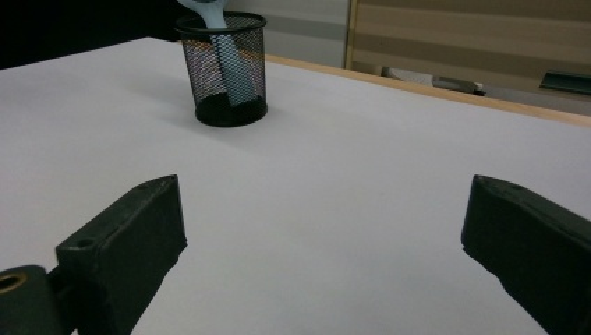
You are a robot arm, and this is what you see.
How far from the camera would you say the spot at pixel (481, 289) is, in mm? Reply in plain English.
The spot at pixel (481, 289) sits about 168mm away.
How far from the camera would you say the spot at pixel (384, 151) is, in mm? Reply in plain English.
The spot at pixel (384, 151) sits about 284mm away.
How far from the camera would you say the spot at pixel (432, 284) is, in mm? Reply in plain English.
The spot at pixel (432, 284) sits about 171mm away.
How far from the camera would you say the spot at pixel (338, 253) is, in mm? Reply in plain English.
The spot at pixel (338, 253) sits about 189mm away.
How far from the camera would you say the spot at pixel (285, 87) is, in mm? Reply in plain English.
The spot at pixel (285, 87) sits about 417mm away.
